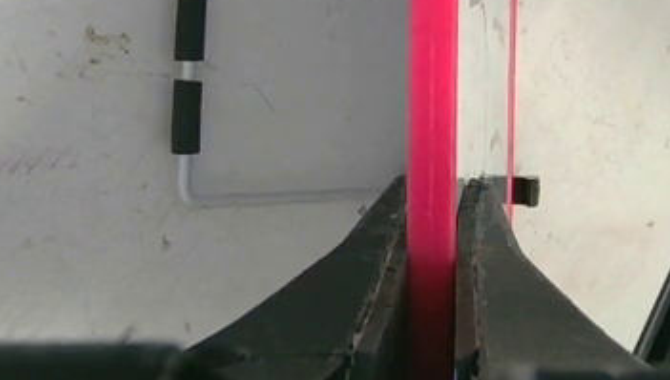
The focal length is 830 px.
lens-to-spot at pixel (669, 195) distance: 487 mm
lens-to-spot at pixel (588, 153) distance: 438 mm
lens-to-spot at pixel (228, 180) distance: 326 mm
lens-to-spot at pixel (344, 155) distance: 352 mm
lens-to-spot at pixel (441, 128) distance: 103 mm
